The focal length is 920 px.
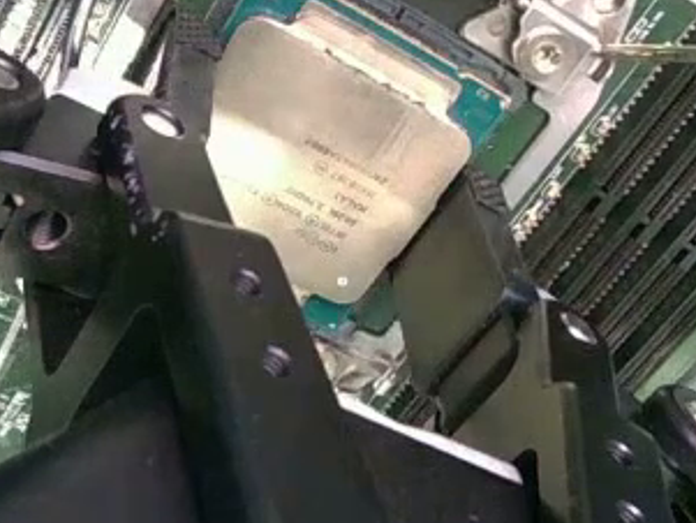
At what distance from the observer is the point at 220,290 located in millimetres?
85

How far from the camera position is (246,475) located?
70mm

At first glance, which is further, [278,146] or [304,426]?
[278,146]

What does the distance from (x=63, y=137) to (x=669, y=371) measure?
0.432ft

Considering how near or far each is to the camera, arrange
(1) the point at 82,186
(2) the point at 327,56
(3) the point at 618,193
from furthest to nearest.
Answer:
(3) the point at 618,193 > (2) the point at 327,56 > (1) the point at 82,186

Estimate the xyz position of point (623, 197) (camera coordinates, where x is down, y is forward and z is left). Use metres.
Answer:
(-0.012, 0.169, -0.049)

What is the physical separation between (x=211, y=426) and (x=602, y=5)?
10.9cm

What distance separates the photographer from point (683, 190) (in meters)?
0.169

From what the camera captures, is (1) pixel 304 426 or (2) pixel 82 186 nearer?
(1) pixel 304 426

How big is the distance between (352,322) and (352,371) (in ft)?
0.039

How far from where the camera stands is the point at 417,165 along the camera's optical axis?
15.1 centimetres

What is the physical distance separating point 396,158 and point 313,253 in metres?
0.022

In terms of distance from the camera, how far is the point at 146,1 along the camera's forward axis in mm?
142

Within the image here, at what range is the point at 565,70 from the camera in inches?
5.97

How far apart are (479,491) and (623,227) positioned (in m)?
0.092

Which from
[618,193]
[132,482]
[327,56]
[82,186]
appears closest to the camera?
[132,482]

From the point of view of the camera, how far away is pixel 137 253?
9.6 cm

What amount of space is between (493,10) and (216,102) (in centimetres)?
4.7

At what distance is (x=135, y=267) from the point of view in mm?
96

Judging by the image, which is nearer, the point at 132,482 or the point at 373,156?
the point at 132,482

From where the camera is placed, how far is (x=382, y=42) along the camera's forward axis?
0.474ft

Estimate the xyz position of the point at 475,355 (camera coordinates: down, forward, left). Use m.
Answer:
(0.013, 0.132, -0.018)

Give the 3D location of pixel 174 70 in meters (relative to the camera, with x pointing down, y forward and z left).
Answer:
(-0.027, 0.129, 0.025)
